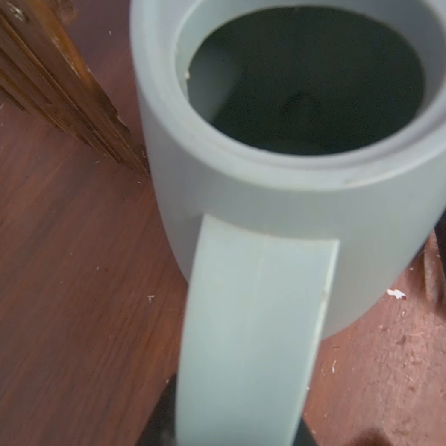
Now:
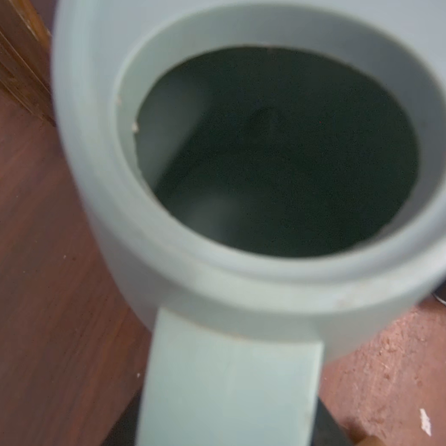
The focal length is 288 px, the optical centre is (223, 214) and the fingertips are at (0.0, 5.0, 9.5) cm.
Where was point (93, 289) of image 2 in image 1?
[124, 298]
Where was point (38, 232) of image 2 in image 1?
[73, 244]
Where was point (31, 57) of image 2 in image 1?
[72, 90]
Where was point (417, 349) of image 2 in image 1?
[442, 362]
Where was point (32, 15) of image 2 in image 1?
[76, 57]
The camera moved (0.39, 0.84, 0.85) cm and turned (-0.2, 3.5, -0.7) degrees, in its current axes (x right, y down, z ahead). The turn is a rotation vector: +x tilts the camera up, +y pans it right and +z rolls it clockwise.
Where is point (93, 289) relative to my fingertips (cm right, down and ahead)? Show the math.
Same point in image 1: (124, 298)
Lens distortion: small
Without the rotation = (124, 298) rotated by (0.2, -3.5, 0.7) degrees = (103, 298)
Shift in x = 103 - 93 = 10 px
Pixels from centre = 103 - 223 = -120 px
Depth = (focal length * move right - pixels from centre * move ahead) / shift = (288 * 0.39 - (-120) * 0.85) / 10 = (112.32 - (-102)) / 10 = 214.32 / 10 = 21.4 cm
Right of the camera ≈ -9.6 cm
Down from the camera ≈ 5.2 cm
Offset = (right, down, depth) - fingertips = (-9.6, 5.2, 21.4) - (0.0, 5.0, 9.5) = (-9.6, 0.2, 11.9) cm
Would the fingertips close on that exact spot? no
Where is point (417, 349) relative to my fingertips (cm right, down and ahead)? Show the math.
Same point in image 1: (442, 362)
Lens distortion: small
Without the rotation = (442, 362) rotated by (0.2, -3.5, 0.7) degrees = (413, 357)
Shift in y = 357 - 349 = 8 px, too small to triangulate
Depth ≈ 17.8 cm
Right of the camera ≈ 12.0 cm
Down from the camera ≈ 7.8 cm
Offset = (right, down, depth) - fingertips = (12.0, 7.8, 17.8) - (0.0, 5.0, 9.5) = (12.0, 2.8, 8.3) cm
Would the fingertips close on that exact spot? no
